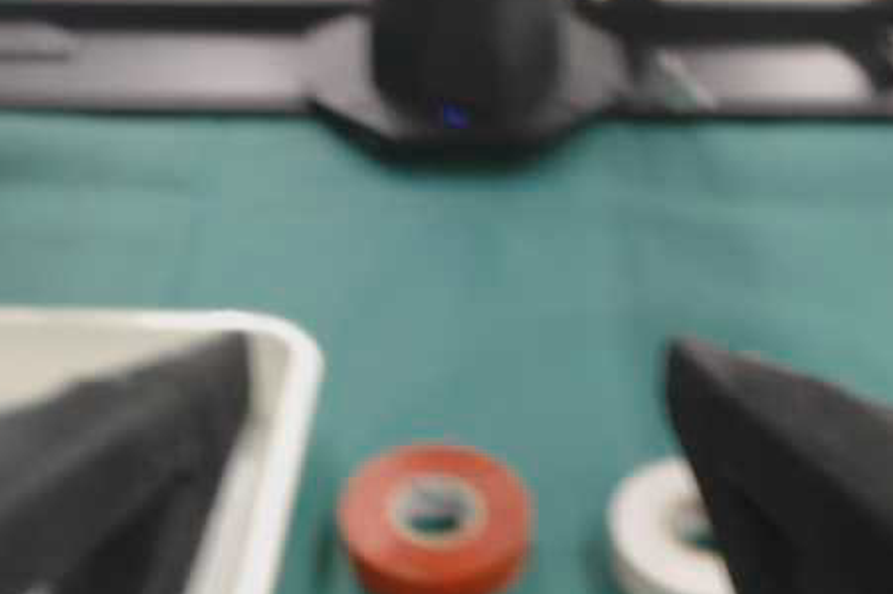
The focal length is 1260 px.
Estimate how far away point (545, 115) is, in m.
0.764
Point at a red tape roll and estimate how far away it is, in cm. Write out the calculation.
Pixel: (432, 515)
Edge pixels: (341, 528), (531, 528)
Size in the image = 531 − 341 = 190 px
Physical size ≈ 7.4 cm
Distance = focal length × physical size ÷ size in the image = 1260 × 7.4 ÷ 190 = 49.1 cm
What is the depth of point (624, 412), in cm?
57.9
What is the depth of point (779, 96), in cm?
82.3
